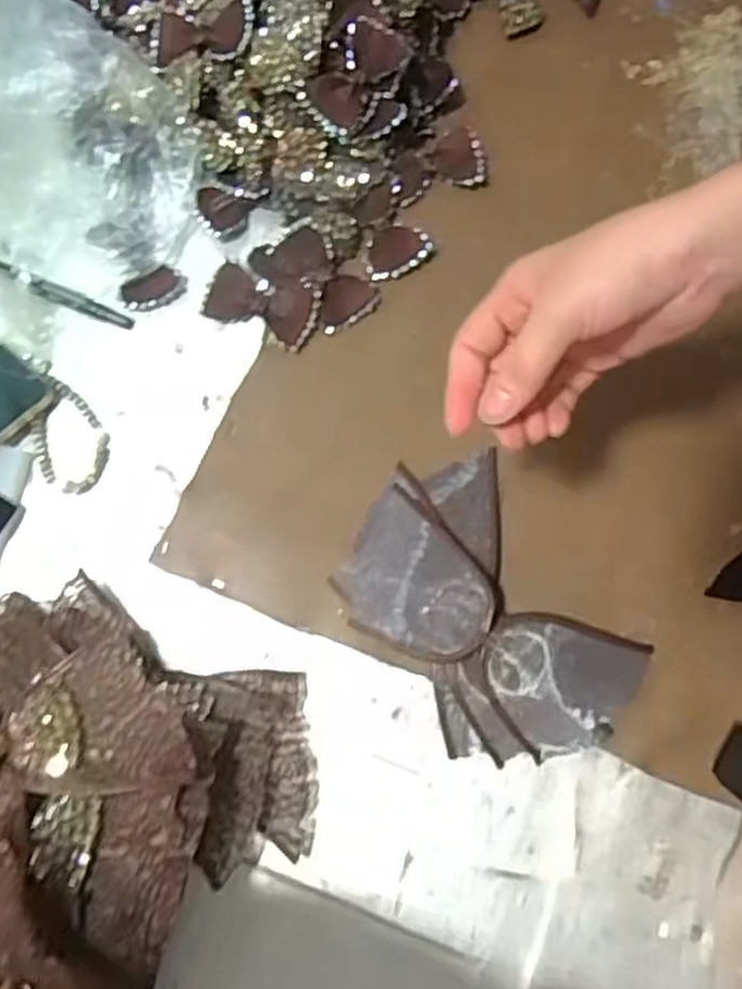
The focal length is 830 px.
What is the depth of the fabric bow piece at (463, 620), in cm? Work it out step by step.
Edge pixels: (390, 479), (601, 744)
Physical size ≈ 23.7 cm
Size in the image = √((601 − 390)² + (744 − 479)²) = 339 px
Depth = focal length × physical size / size in the image = 830 × 23.7 / 339 = 58.0 cm
